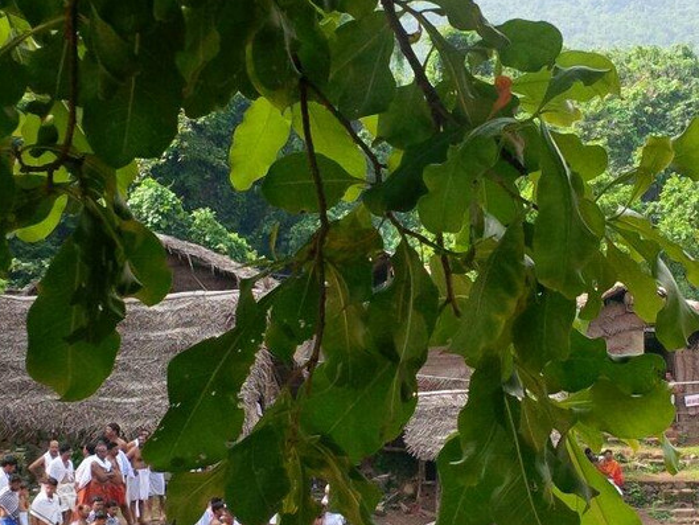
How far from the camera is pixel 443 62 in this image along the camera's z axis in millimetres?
1608

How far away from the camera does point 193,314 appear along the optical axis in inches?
738

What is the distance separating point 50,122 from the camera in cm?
214

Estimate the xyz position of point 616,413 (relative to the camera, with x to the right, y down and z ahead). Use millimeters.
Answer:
(354, 200, 1578)

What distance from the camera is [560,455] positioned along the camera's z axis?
150 cm

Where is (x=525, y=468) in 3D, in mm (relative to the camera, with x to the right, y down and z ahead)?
(207, 243, 1405)

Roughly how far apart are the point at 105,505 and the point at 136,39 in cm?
1041

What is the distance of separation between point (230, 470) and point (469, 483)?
37cm

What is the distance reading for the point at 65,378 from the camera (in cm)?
173

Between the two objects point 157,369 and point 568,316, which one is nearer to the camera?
point 568,316

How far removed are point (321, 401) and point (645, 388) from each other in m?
0.43

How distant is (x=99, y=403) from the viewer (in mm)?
17720

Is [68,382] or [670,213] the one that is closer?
[68,382]

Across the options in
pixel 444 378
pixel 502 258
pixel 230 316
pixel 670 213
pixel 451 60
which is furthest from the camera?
pixel 670 213

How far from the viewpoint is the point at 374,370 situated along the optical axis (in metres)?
1.65

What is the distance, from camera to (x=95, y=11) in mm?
1572

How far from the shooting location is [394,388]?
1623 mm

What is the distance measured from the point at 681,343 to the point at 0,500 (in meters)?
10.6

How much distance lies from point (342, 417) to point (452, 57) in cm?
50

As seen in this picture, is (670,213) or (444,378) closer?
(444,378)

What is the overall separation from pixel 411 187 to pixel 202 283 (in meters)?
21.1

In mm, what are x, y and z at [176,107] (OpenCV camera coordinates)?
(-233, -208, 1662)

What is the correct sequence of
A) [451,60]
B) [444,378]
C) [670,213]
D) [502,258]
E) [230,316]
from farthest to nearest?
[670,213], [444,378], [230,316], [451,60], [502,258]
